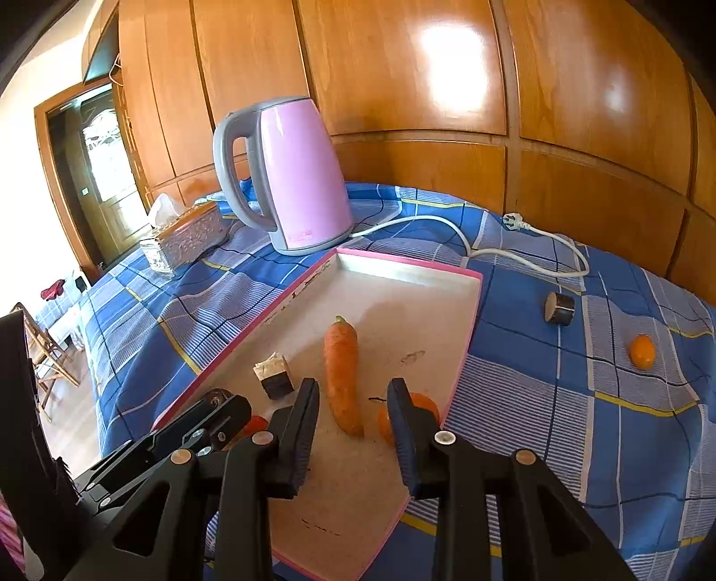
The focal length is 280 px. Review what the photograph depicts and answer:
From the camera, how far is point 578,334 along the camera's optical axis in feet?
0.73

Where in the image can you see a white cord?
(541, 270)

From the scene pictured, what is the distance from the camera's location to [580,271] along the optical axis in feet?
0.91

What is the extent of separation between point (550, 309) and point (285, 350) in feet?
0.91

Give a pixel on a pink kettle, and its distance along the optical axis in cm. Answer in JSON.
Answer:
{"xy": [287, 174], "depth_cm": 33.2}

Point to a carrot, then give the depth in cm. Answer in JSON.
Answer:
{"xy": [343, 371], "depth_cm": 20.3}

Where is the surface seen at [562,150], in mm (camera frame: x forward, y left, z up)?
(287, -338, 259)

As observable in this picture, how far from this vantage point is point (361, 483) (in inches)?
6.12

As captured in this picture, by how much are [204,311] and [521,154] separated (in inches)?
21.38

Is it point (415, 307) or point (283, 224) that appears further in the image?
point (283, 224)

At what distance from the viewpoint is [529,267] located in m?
0.30

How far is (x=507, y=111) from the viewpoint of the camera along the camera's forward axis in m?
0.30

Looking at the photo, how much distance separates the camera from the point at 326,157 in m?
0.34

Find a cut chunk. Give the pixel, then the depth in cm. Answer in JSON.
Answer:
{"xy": [274, 376], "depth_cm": 20.0}

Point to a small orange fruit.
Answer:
(642, 351)

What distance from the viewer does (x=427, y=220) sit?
0.44 m

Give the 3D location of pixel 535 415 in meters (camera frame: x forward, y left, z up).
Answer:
(0.172, -0.147, -0.084)

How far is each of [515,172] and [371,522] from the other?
504 mm

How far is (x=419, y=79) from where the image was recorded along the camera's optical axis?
331 millimetres

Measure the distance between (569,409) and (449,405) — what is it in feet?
0.40

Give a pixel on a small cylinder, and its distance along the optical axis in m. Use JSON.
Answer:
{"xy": [560, 308], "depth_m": 0.221}

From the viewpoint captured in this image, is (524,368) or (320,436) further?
(524,368)

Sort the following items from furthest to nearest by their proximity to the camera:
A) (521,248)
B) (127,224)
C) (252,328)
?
(127,224) > (521,248) > (252,328)
